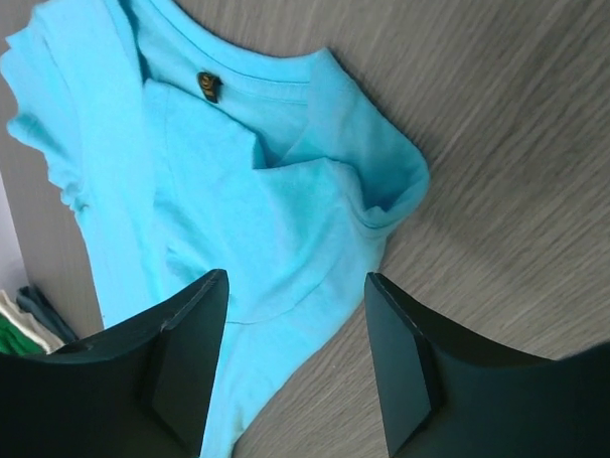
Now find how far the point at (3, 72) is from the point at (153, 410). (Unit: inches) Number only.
20
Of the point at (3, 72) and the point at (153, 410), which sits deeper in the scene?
point at (3, 72)
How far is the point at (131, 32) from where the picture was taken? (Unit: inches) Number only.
10
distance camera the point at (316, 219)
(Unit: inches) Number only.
9
